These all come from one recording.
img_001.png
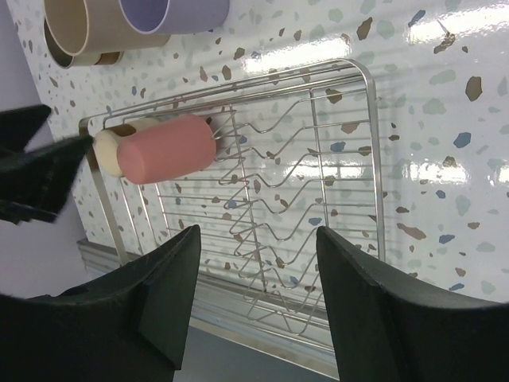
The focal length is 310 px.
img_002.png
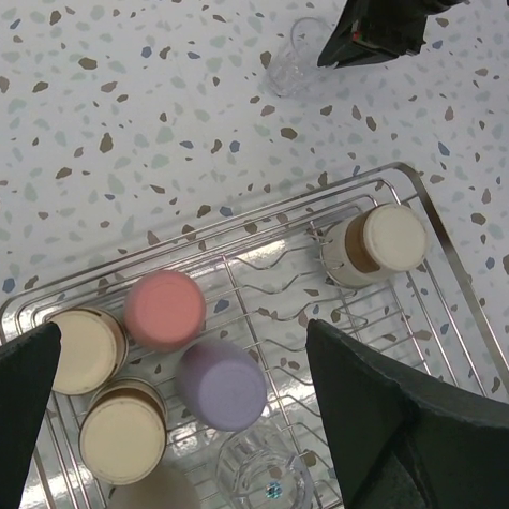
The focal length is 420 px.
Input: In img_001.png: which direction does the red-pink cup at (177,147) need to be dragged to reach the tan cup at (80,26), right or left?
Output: left
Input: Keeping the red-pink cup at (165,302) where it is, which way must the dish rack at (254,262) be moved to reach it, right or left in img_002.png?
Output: left
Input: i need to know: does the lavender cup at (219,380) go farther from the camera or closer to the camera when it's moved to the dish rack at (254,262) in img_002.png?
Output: farther
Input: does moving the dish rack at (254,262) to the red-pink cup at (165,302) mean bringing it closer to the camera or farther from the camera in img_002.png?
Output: closer
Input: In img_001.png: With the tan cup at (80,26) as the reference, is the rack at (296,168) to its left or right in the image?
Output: right
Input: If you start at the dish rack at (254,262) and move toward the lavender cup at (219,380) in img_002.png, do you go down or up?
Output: down
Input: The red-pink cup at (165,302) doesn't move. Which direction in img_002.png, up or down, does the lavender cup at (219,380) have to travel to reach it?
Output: up
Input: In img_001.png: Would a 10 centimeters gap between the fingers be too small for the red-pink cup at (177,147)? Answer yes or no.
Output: no
